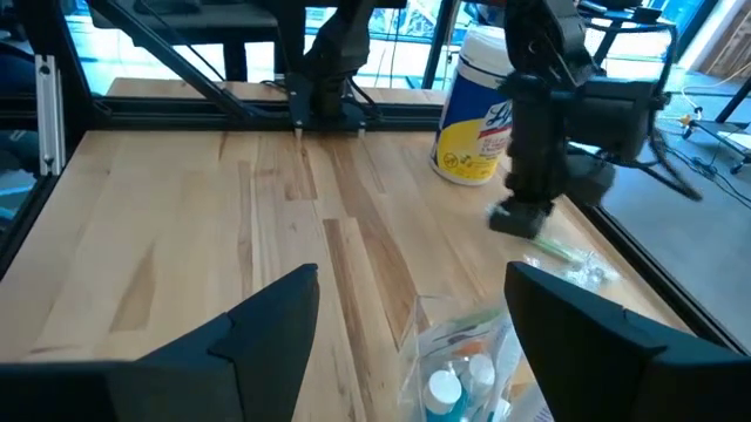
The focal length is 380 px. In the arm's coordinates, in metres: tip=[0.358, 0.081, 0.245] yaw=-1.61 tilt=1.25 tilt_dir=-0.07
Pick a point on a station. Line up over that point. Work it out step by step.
Station: pixel (464, 369)
Where the gripper would land: below the image
Error right in the image ≈ 0.065 m
Error up in the image ≈ 0.068 m
Image right, in the arm's axes = (cos(yaw), sin(yaw)) = (cos(-1.61), sin(-1.61)) = (-0.039, -0.999)
Image up, in the arm's axes = (-sin(yaw), cos(yaw)) = (0.999, -0.039)
Move = error right × image right + error up × image up = 0.065 × (-0.039, -0.999) + 0.068 × (0.999, -0.039) = (0.065, -0.068) m
New position = tip + move = (0.358, 0.081) + (0.065, -0.068) = (0.423, 0.013) m
Length of the move = √(0.065² + (-0.068)²) = 0.094 m
Lined up before moving (within 0.02 m)? 0.094 ≥ 0.02, so no
